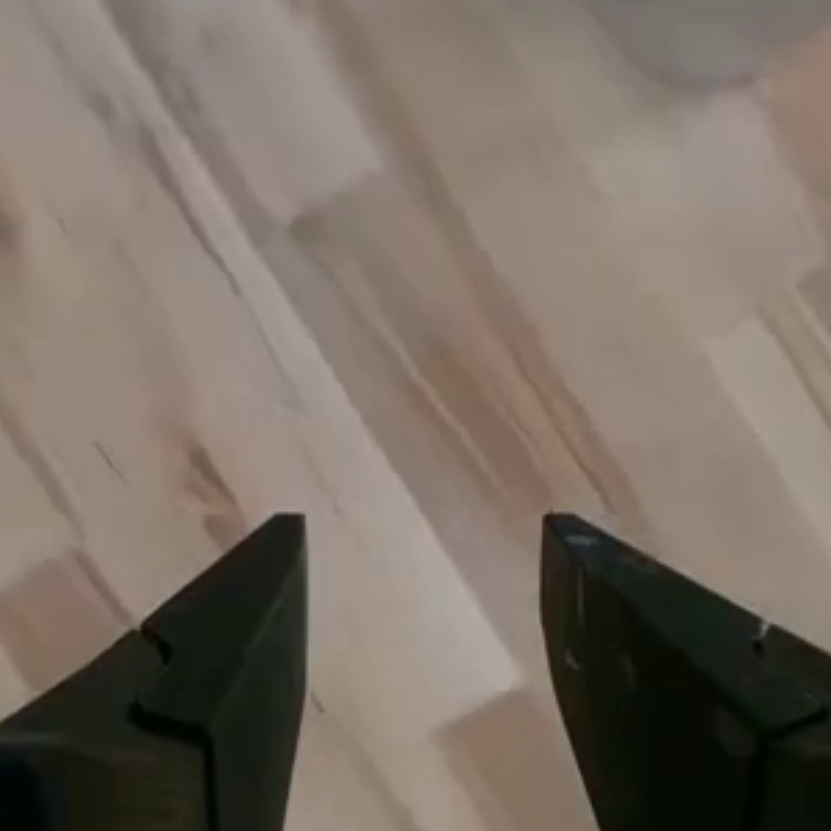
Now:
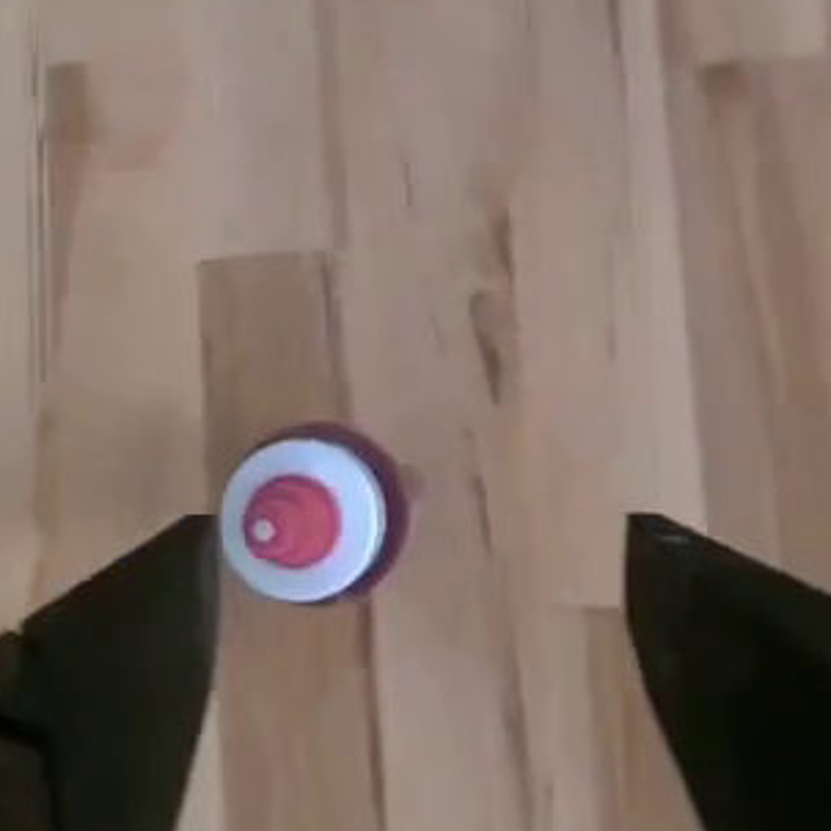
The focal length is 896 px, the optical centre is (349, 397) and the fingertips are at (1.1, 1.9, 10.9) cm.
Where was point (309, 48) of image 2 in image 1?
out of view
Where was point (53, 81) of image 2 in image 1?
out of view
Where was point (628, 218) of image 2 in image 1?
[295, 394]
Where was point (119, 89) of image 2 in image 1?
out of view
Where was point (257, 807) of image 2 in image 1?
out of view
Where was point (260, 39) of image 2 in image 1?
out of view
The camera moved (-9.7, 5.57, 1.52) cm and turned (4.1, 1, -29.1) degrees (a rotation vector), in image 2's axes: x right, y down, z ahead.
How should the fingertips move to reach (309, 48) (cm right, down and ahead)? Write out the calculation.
In image 1: out of view, so can't triangulate
Depth by eye ≈ 25.5 cm
Right of the camera = (x - centre x) · depth / focal length = (309 - 349) · 25.5 / 896 = -1.1 cm
Down from the camera = (y - centre y) · depth / focal length = (48 - 397) · 25.5 / 896 = -9.9 cm
From the fingertips = (right, down, depth) - fingertips = (-1.1, -9.9, 25.5) - (1.1, 1.9, 10.9) = (-2.2, -11.8, 14.6) cm
Between the fingers? no
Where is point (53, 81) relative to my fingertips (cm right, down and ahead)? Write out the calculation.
In image 1: out of view, so can't triangulate
Depth by eye ≈ 26.3 cm
Right of the camera ≈ -8.8 cm
Down from the camera ≈ -9.4 cm
From the fingertips = (right, down, depth) - fingertips = (-8.8, -9.4, 26.3) - (1.1, 1.9, 10.9) = (-9.9, -11.3, 15.4) cm
Between the fingers? no
